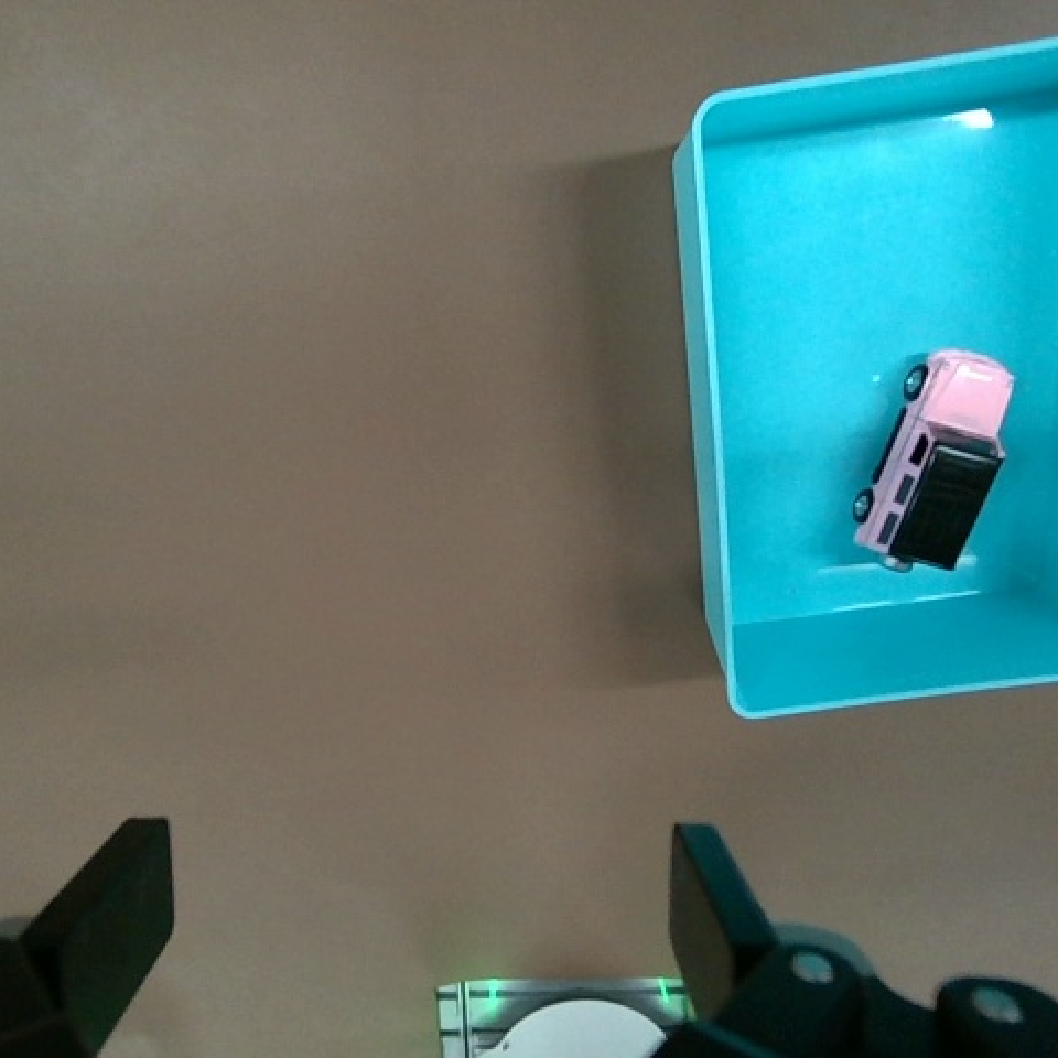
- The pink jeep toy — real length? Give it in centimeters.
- Roughly 13.2 centimeters.
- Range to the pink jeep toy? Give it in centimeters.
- Roughly 47.7 centimeters.
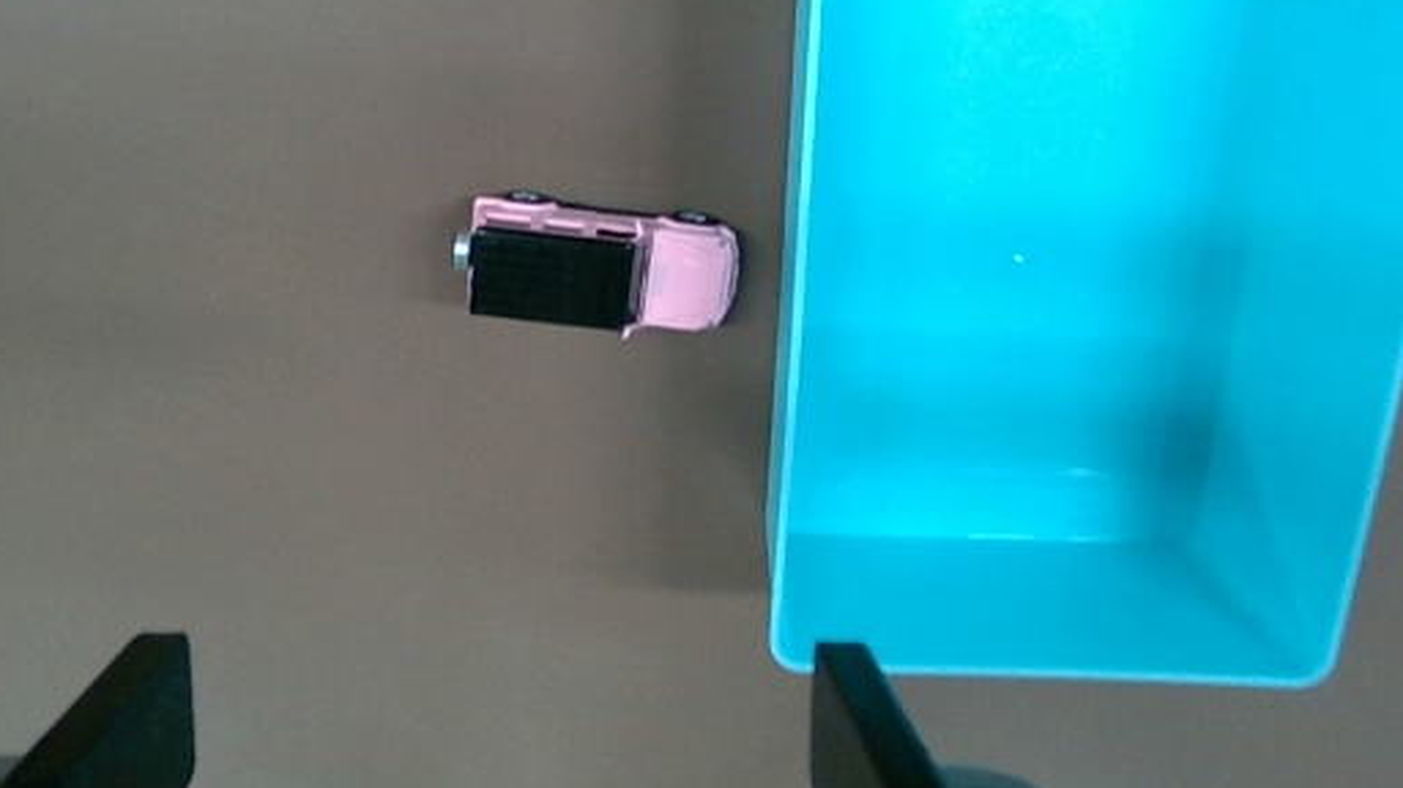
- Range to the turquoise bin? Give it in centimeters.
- Roughly 48.6 centimeters.
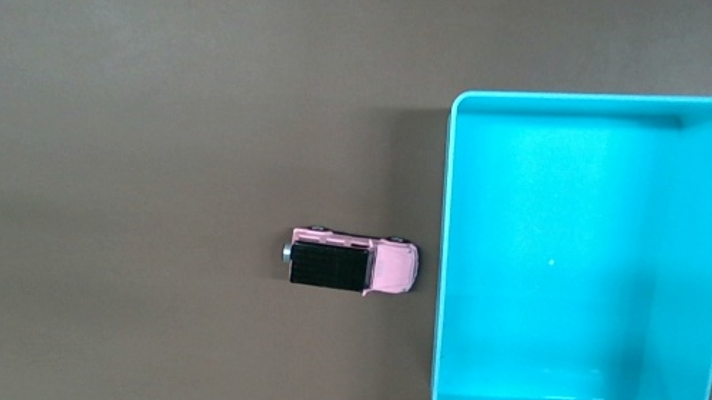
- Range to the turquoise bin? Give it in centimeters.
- Roughly 53.7 centimeters.
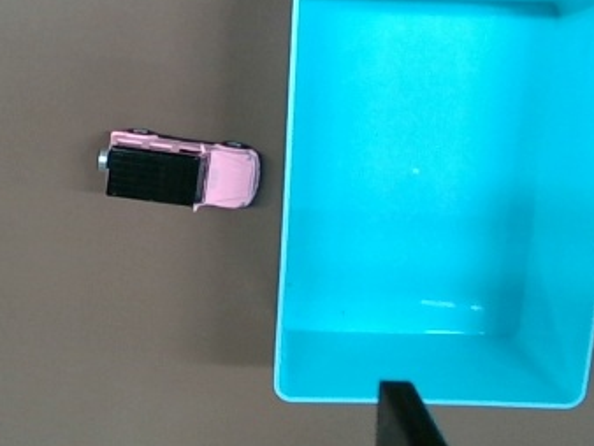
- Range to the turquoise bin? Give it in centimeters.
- Roughly 57.2 centimeters.
